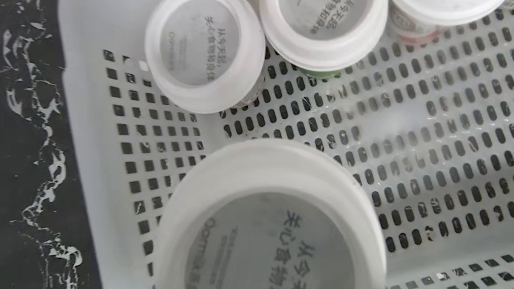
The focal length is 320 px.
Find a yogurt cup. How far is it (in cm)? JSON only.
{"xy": [203, 33], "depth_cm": 18.8}
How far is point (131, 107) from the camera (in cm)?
18.4
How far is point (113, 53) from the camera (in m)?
0.184
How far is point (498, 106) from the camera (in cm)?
22.8
